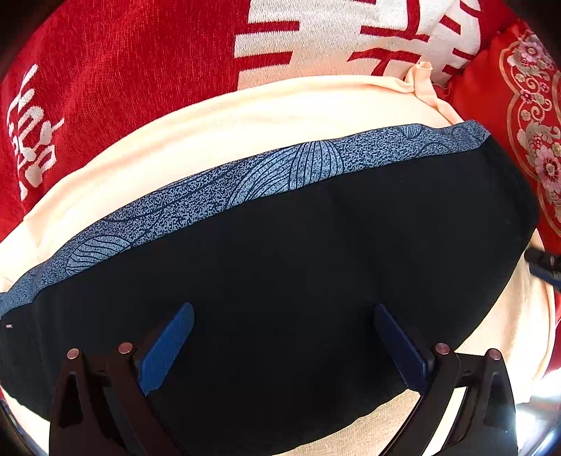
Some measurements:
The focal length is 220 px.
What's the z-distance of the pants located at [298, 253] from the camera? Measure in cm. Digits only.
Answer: 11
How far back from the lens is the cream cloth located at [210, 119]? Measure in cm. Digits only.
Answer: 16
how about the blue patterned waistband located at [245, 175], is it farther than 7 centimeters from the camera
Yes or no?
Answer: yes
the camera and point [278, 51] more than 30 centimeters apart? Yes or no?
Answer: no
